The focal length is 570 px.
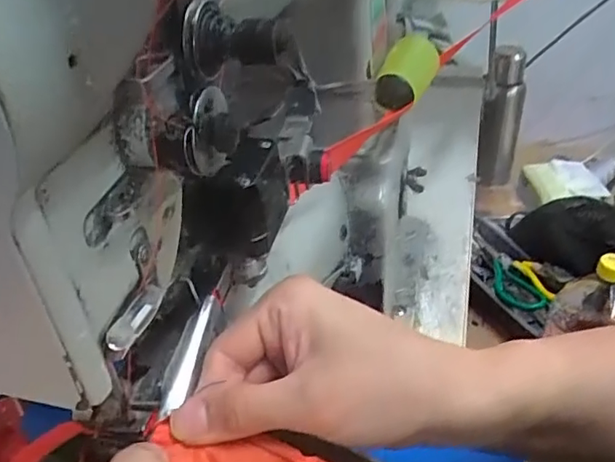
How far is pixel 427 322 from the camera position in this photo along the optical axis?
53.4cm

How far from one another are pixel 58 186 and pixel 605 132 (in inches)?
56.99

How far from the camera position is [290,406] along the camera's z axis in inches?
9.02

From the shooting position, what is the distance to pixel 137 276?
0.201m

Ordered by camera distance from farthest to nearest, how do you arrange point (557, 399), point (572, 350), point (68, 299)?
point (572, 350), point (557, 399), point (68, 299)

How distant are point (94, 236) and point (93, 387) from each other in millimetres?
48

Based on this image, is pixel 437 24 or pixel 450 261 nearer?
pixel 450 261

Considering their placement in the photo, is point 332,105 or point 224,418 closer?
point 224,418

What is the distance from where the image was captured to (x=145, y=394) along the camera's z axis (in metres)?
0.265

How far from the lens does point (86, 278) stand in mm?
170

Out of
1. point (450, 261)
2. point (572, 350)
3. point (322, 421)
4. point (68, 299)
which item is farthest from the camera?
point (450, 261)

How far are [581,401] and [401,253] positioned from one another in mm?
324

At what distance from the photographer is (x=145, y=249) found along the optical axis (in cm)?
20.3

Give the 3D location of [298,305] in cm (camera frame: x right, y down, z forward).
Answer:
(-0.4, 3.3, 25.3)

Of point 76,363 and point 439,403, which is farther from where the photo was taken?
point 439,403

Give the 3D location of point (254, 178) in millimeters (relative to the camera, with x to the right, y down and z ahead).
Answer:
(-23, -23, 249)

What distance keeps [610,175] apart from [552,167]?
0.117 metres

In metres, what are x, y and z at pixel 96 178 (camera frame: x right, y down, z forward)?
(-0.063, -0.016, 0.170)

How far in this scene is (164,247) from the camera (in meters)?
0.216

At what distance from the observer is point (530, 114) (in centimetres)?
131.5

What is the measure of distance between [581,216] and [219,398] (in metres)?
0.879

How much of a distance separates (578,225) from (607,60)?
550mm

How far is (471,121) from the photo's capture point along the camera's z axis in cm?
88.1
